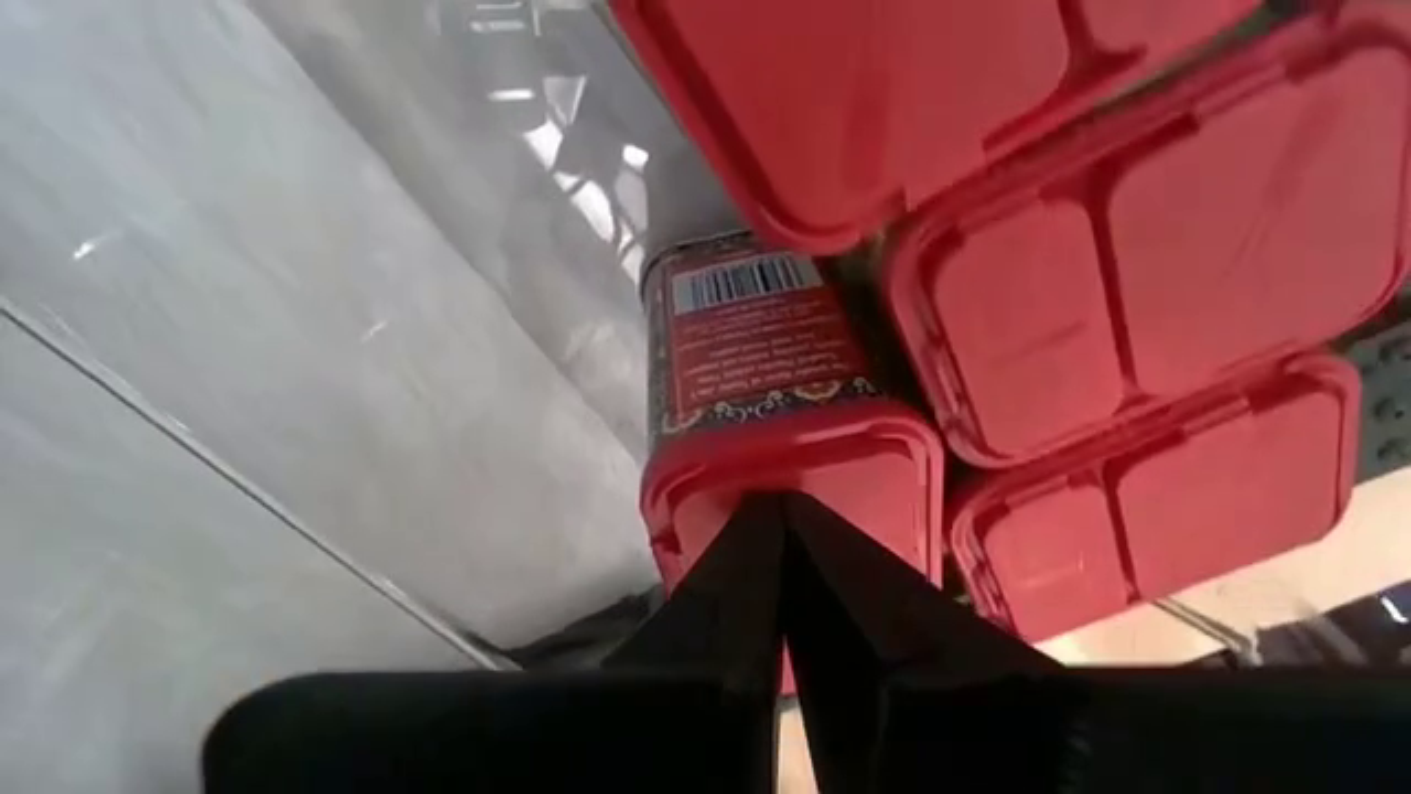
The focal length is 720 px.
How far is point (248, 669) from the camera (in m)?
0.25
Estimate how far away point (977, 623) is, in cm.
6.5
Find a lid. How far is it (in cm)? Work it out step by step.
Pixel: (1207, 488)
Opposite edges: (964, 577), (1355, 431)
Size in pixels = √((1355 - 964)² + (577 - 431)²) = 417 px
Physical size ≈ 6.9 cm
Distance = focal length × physical size / size in pixels = 720 × 6.9 / 417 = 11.9 cm
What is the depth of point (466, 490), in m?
0.22
